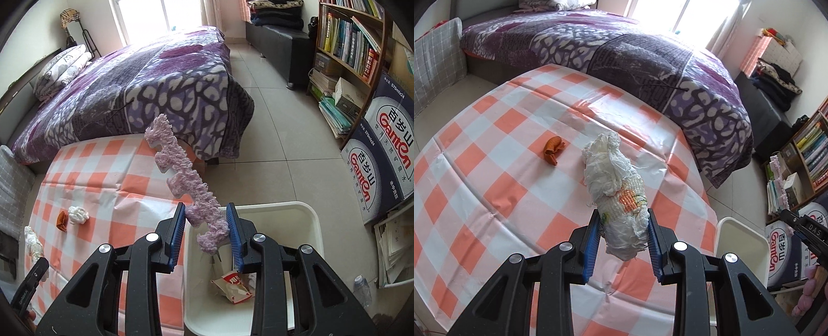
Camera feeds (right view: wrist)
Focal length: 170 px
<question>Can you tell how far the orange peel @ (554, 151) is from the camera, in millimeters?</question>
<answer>261</answer>
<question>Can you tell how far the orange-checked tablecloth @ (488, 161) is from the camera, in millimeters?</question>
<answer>225</answer>
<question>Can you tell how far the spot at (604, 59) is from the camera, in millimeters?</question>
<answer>423</answer>
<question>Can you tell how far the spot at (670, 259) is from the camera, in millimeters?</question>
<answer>69</answer>
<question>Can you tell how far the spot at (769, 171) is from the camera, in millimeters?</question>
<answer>842</answer>
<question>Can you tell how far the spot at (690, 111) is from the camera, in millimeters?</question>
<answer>424</answer>
